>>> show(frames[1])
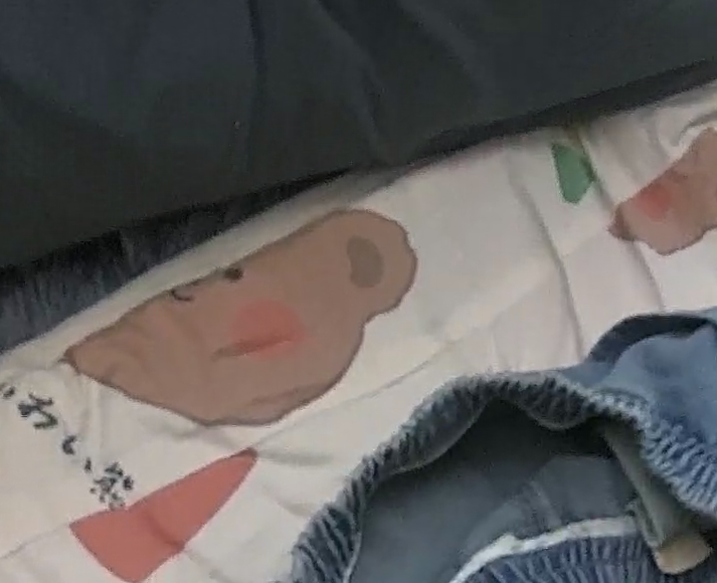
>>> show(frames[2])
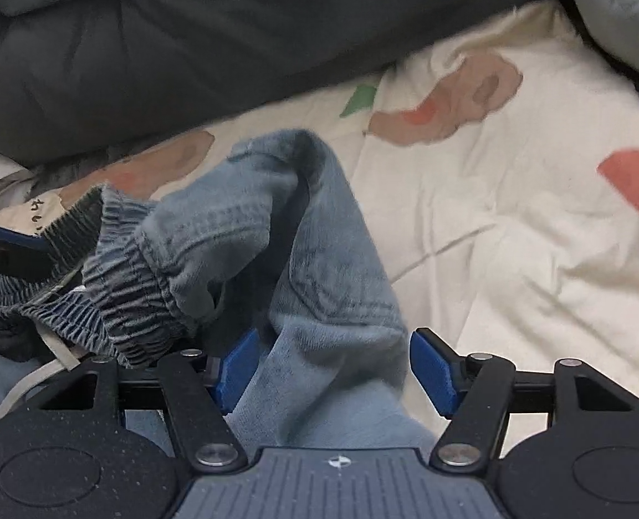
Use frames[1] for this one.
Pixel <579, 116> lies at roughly 46.4 centimetres from the camera.
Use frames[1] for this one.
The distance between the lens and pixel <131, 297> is 34.7 centimetres.
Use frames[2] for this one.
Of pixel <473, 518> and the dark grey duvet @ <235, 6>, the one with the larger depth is the dark grey duvet @ <235, 6>.
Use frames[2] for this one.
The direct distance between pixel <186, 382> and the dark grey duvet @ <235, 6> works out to 35.6 centimetres.
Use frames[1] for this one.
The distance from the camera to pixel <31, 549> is 25.7 centimetres.
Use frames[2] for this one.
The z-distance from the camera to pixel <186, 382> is 7.5 centimetres.
